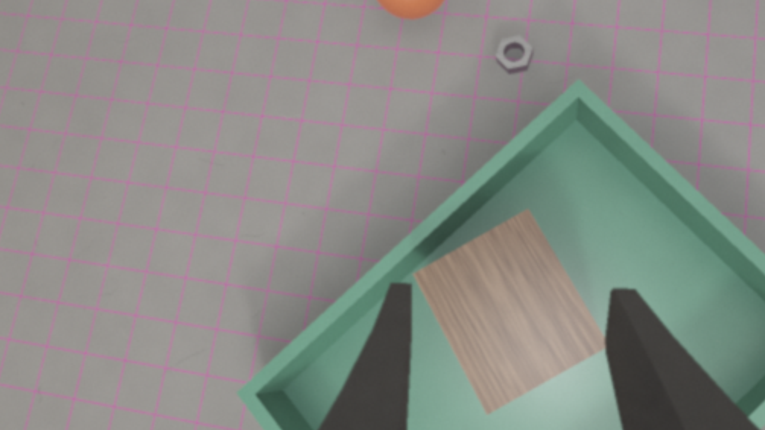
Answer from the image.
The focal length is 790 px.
**How far must the jaws travel forward to reach the level of the block @ [510, 312]?**
0.173 m

**How far are the pincers' tips from the tray @ [603, 246]?**
0.267 m

**lateral offset of the block @ [510, 312] from the gripper fingers?**
Right by 0.018 m

**You're trying to reach the nut @ [514, 44]. Move left or right?**
Right

**if the hand moves 0.12 m straight ahead, does it still fall short of pixel [759, 155]
Write 1 for yes and 0 for no.**
1

**How much do the fingers need to go left or right to get in line with pixel [759, 155]?**
Right by 0.137 m

